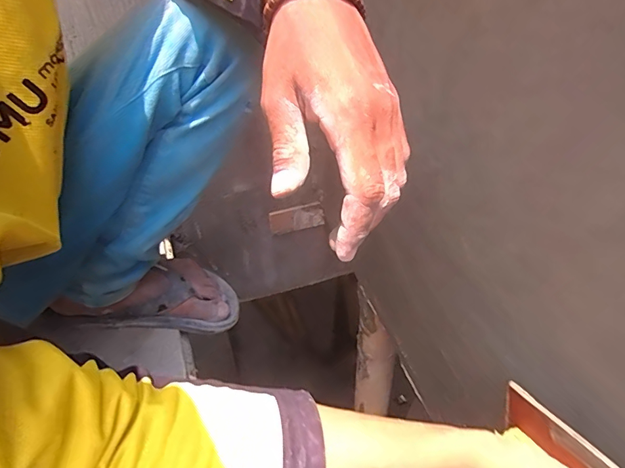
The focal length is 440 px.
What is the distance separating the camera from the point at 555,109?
0.977 ft

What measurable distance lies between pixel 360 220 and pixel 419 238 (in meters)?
0.298

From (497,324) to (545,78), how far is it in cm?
22.4

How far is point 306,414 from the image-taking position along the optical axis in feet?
1.010

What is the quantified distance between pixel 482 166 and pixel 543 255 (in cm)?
9.6

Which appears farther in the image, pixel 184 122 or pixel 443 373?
pixel 443 373

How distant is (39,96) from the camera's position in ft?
0.859

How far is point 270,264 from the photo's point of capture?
3.083ft

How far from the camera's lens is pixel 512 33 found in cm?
31.6

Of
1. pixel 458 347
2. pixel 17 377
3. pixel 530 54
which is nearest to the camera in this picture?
pixel 17 377

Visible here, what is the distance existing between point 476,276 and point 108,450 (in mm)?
341

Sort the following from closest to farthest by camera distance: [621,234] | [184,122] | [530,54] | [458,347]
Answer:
[621,234]
[530,54]
[184,122]
[458,347]

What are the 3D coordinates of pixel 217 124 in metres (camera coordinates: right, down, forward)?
(-0.093, -0.107, 0.426)

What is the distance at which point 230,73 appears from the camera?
38.6 cm

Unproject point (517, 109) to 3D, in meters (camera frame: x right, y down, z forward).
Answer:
(0.156, -0.095, 0.332)

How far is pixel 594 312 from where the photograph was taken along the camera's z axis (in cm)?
30.2

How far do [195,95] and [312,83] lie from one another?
189mm

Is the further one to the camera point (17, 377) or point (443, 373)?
point (443, 373)

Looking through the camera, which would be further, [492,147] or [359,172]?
[492,147]

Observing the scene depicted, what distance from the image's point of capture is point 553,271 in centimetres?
33.0

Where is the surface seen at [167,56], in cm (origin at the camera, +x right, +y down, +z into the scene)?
(-12.2, -14.9, 36.6)

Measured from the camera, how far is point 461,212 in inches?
16.98

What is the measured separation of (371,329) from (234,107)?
501 millimetres
